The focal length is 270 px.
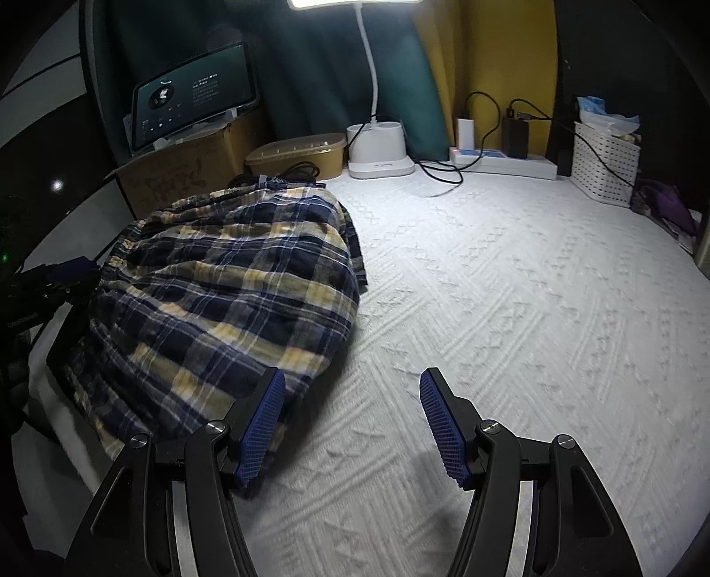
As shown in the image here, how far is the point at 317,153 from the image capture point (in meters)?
0.360

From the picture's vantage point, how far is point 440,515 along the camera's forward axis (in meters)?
0.097

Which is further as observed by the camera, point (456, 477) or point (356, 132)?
point (356, 132)

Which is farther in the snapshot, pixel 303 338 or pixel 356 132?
pixel 356 132

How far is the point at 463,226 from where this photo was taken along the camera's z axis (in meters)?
0.257

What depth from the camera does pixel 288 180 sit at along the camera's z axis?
36.7 centimetres

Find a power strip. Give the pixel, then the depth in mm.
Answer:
(502, 160), 341 mm

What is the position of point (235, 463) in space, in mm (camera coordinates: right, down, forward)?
(-34, 47, 65)

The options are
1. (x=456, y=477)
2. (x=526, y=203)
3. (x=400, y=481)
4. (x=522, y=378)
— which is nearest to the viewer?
(x=456, y=477)

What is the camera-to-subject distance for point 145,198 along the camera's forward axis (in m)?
0.383

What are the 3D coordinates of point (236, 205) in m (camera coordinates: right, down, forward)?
(-0.102, -0.087, 0.214)

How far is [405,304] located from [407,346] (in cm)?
3.7

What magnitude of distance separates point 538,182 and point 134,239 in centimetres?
54.8

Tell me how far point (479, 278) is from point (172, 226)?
0.280 metres

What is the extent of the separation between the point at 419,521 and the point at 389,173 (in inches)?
16.01

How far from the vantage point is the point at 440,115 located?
1.117 ft

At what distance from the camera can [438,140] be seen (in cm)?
38.0

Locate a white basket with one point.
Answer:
(605, 164)

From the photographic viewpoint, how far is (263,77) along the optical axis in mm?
343

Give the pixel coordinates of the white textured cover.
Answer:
(510,311)
